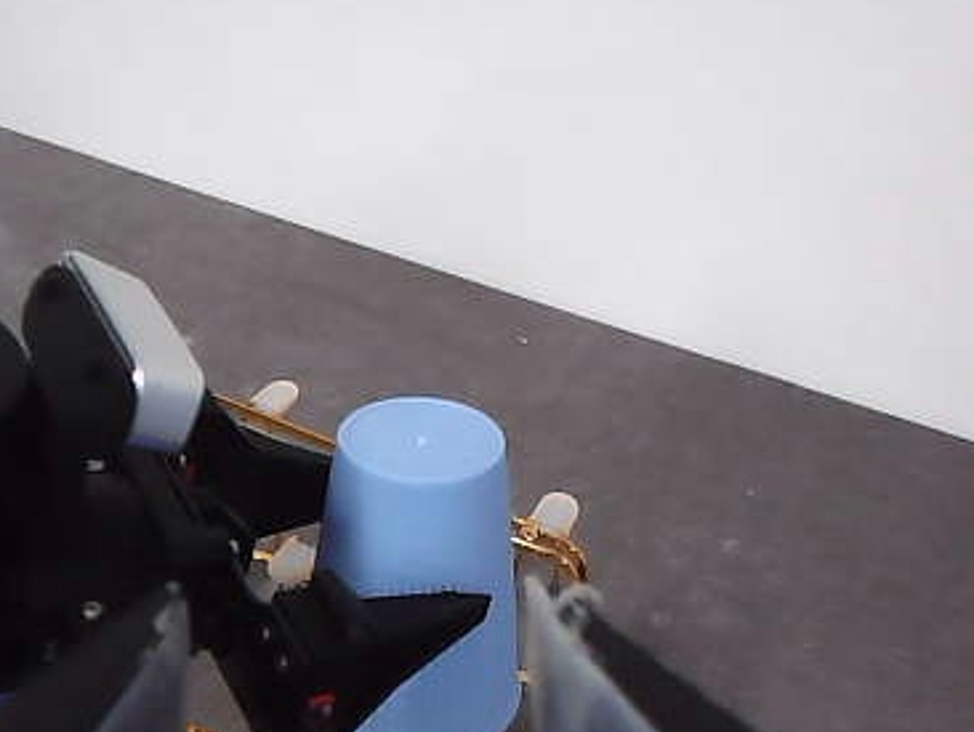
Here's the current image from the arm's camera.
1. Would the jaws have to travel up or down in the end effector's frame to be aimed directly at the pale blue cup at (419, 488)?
Down.
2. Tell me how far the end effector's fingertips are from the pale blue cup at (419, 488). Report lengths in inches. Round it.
Roughly 8in.
